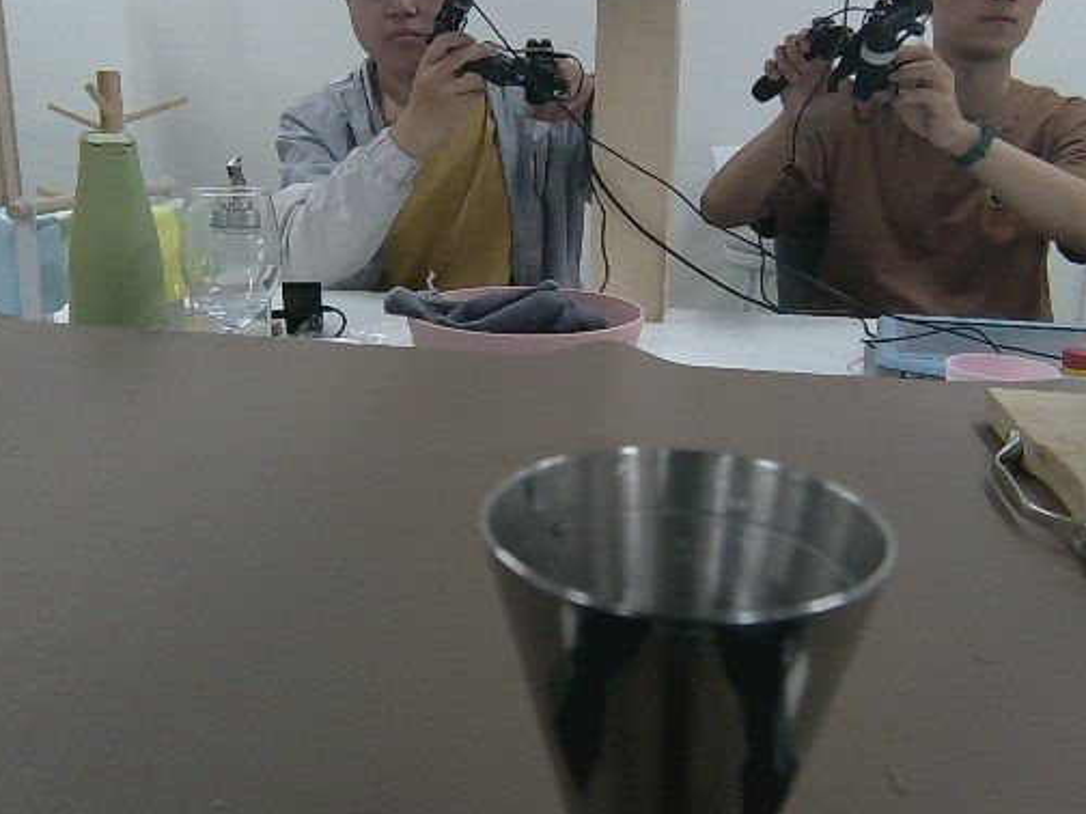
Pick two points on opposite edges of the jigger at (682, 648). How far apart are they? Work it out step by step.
Physical size ≈ 3.5 cm
Endpoints: (520, 648), (850, 648)
Apparent size = 850 − 520 = 330 px
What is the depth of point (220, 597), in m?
0.33
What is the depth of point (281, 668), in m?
0.29
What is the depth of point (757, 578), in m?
0.13
